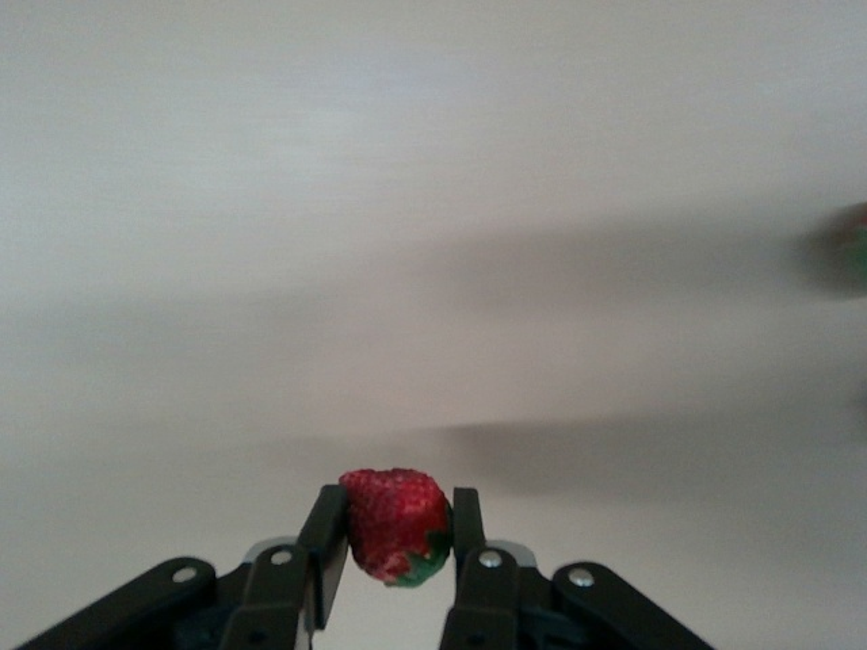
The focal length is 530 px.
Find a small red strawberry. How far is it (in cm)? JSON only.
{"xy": [394, 524], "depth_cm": 14.5}
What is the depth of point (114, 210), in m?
0.21
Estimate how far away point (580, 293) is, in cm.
18.9
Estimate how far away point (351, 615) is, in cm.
24.2
